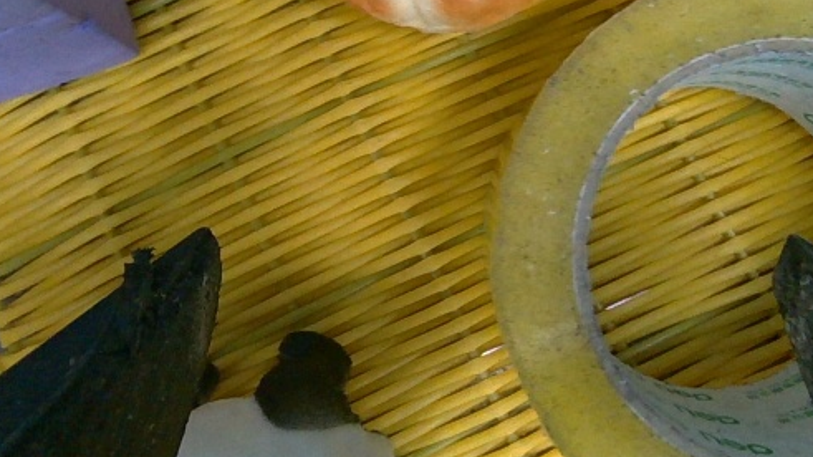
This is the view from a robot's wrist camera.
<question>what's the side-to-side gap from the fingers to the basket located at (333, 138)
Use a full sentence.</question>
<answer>The left-right offset of the basket with respect to the end effector is 3.5 centimeters to the left.</answer>
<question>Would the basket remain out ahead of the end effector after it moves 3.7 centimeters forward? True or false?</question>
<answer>true</answer>
